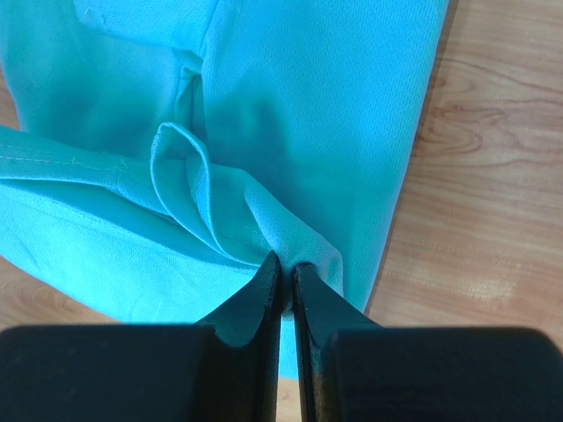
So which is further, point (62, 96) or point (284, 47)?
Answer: point (62, 96)
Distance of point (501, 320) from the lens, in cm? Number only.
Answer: 18.2
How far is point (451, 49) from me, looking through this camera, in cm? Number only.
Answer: 14.3
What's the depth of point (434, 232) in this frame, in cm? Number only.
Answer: 17.6
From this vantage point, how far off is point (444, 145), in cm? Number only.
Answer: 15.8
